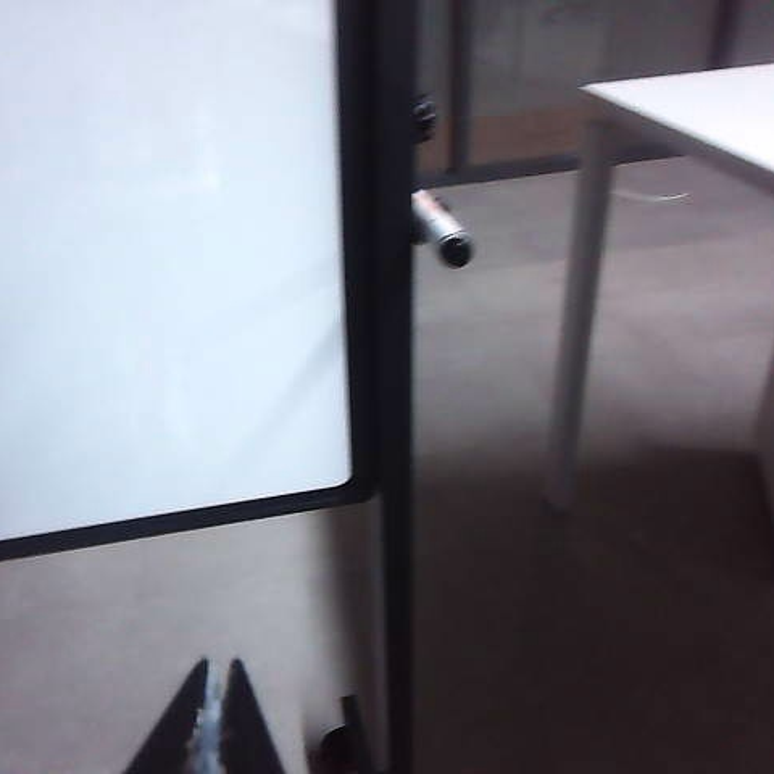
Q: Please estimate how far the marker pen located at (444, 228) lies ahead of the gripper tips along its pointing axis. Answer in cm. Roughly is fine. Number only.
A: 30
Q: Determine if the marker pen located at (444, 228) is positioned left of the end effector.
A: nope
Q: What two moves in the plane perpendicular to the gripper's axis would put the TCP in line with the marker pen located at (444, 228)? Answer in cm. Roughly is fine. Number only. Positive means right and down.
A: (8, 4)
